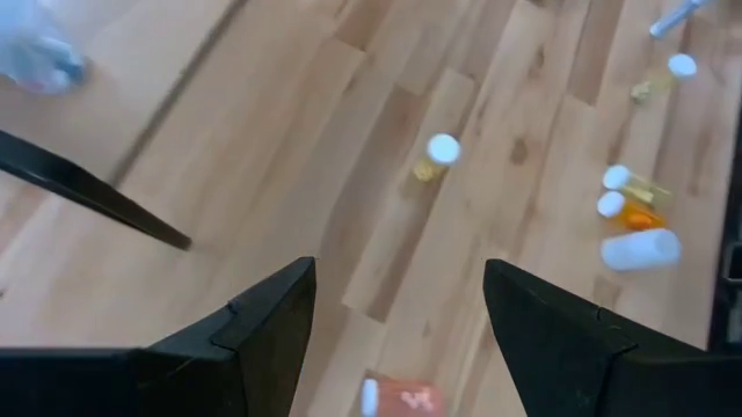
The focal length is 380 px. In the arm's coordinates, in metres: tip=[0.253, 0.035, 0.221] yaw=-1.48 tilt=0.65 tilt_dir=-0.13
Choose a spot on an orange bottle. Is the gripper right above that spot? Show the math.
Orange bottle: at (619, 209)
Spot straight below the gripper: (342, 307)
Error right in the image: about 0.291 m
Error up in the image: about 0.100 m
Image right, in the arm's axes = (cos(yaw), sin(yaw)) = (cos(-1.48), sin(-1.48)) = (0.091, -0.996)
Image up, in the arm's axes = (-sin(yaw), cos(yaw)) = (0.996, 0.091)
Move = error right * image right + error up * image up = 0.291 * (0.091, -0.996) + 0.100 * (0.996, 0.091) = (0.126, -0.281) m
Target = tip + move = (0.253, 0.035) + (0.126, -0.281) = (0.379, -0.246) m
Distance to move = sqrt(0.126^2 + (-0.281)^2) = 0.308 m
Lined up (within 0.02 m)? 0.308 >= 0.02, so no
